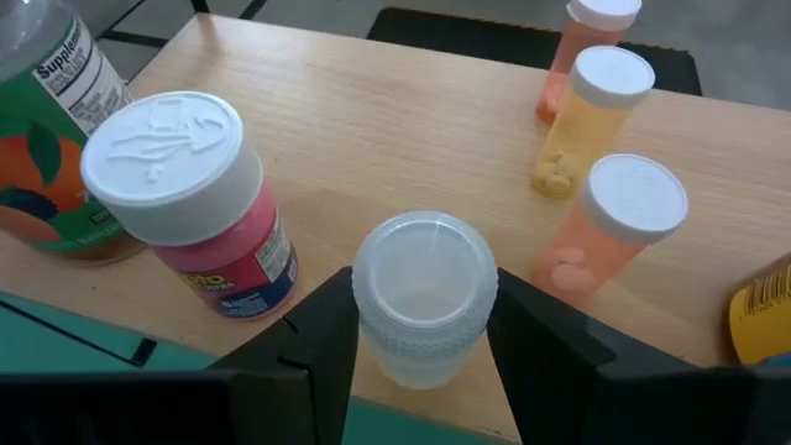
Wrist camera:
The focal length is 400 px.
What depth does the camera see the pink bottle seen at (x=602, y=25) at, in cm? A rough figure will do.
The pink bottle seen at (x=602, y=25) sits about 16 cm away.

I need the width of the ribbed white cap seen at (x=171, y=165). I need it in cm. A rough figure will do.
About 3 cm across.

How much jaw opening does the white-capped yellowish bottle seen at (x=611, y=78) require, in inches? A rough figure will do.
It's about 1 in across.

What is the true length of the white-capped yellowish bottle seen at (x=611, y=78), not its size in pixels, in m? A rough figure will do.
It comes to about 0.06 m.

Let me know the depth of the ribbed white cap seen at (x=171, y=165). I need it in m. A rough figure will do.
Estimated at 0.09 m.

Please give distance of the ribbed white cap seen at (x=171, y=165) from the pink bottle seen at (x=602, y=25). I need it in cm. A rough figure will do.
About 16 cm, straight-line.

